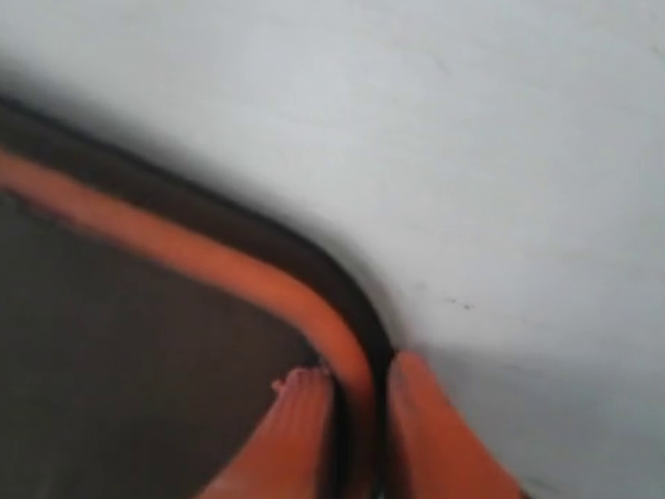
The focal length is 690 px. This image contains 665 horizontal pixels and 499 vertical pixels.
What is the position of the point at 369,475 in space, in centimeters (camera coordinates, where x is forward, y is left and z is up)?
(11.8, -0.6, -3.8)

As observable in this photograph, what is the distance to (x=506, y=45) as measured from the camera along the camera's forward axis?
11.3 cm

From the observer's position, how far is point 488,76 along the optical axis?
0.373 ft

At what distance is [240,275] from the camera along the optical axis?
0.11m

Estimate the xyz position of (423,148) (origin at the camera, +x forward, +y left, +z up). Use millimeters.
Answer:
(115, -15, 17)

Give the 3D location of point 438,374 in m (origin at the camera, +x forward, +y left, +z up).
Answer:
(0.127, -0.020, -0.023)

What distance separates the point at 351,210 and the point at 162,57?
3.8 centimetres

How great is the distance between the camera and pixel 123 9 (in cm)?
10.1

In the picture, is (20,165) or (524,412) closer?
(20,165)

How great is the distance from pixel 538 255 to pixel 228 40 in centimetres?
6.5

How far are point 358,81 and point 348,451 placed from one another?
0.06 m

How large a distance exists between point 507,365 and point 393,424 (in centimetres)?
3.6

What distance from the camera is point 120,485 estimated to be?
122mm

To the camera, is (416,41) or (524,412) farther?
(524,412)

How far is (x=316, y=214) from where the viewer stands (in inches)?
4.52

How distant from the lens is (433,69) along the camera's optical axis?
0.11m

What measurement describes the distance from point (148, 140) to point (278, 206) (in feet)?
0.07

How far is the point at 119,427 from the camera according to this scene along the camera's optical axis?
118 millimetres

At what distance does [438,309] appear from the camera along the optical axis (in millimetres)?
124

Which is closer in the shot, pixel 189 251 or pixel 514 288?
pixel 189 251

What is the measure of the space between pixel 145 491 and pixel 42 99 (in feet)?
0.22
